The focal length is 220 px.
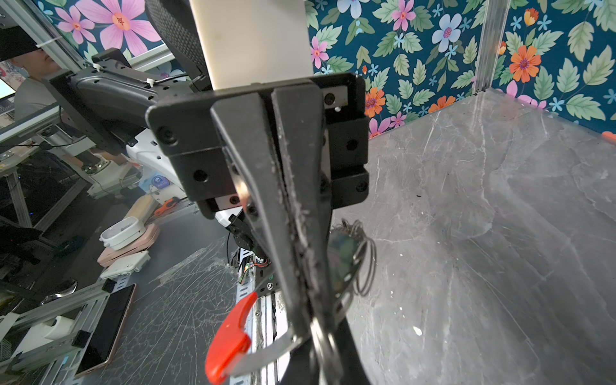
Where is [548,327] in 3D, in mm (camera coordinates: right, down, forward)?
(306, 182, 293)

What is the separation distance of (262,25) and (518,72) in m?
0.81

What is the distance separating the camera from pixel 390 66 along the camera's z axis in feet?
2.12

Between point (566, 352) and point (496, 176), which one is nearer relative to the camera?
point (566, 352)

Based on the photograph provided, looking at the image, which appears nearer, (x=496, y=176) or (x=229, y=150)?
(x=229, y=150)

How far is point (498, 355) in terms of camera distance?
29.1cm

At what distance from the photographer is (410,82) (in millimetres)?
690

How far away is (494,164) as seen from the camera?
49.1 centimetres

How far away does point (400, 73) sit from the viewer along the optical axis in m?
0.67

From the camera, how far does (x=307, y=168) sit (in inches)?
2.60

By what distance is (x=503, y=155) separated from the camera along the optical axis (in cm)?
50.0

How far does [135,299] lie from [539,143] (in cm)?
102.2

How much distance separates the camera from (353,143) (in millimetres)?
122

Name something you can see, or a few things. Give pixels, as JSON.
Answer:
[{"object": "red sleeve", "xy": [230, 336]}]

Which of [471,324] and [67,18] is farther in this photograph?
[67,18]

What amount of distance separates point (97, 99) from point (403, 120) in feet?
2.49

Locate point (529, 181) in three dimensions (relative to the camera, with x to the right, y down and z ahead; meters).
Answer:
(0.419, -0.008, 0.440)

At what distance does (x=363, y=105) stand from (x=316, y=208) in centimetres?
7.9
